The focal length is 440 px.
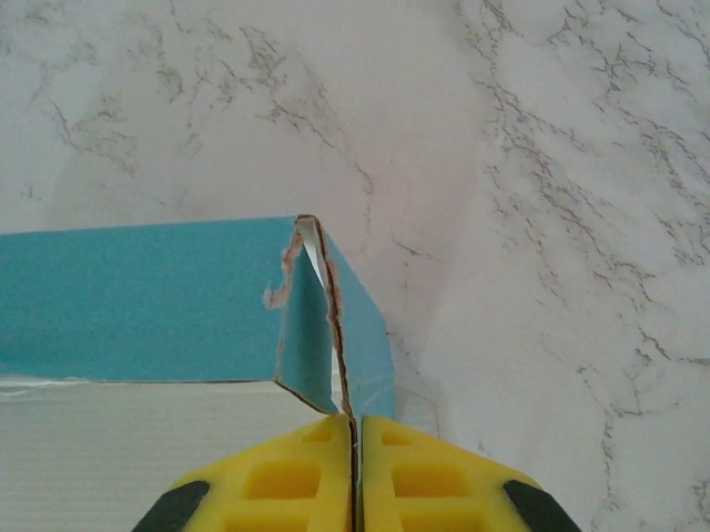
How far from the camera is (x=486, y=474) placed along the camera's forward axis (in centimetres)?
6.5

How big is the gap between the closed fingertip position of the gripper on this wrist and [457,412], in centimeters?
9.9

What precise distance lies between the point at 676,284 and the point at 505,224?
0.238ft

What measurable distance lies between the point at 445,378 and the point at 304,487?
0.123 meters

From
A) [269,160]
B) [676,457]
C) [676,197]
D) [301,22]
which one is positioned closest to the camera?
[676,457]

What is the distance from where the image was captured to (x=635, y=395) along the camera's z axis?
0.171 meters

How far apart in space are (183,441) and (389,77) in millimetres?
206

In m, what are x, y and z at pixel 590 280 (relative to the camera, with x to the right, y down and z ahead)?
(0.101, 0.005, 0.185)

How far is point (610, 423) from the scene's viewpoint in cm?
17.0

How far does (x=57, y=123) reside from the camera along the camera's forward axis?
256 millimetres

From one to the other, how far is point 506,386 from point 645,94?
0.497ft

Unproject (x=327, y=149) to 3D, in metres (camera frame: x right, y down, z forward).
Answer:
(-0.014, -0.061, 0.222)

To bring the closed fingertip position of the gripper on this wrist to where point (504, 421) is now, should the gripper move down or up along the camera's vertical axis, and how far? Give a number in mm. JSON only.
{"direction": "down", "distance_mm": 26}

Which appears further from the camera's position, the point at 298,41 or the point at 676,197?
the point at 298,41

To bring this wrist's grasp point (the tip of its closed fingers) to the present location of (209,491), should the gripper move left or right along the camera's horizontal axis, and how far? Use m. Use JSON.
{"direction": "left", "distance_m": 0.021}

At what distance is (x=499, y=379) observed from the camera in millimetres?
180

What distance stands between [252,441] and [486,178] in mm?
161

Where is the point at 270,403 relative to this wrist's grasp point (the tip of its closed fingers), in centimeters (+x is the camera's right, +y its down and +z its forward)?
(-3.9, 2.4, 10.3)

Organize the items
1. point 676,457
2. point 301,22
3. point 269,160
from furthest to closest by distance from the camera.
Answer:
point 301,22 → point 269,160 → point 676,457

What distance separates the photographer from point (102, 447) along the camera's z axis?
0.206m

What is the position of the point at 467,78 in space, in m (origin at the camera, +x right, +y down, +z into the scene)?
(0.057, -0.097, 0.220)

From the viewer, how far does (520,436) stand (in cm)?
17.4

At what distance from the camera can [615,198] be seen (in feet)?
0.631

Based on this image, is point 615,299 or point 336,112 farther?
point 336,112

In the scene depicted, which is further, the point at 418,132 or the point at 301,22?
the point at 301,22

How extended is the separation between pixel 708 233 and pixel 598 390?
0.082 metres

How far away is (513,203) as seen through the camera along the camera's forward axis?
0.199 m
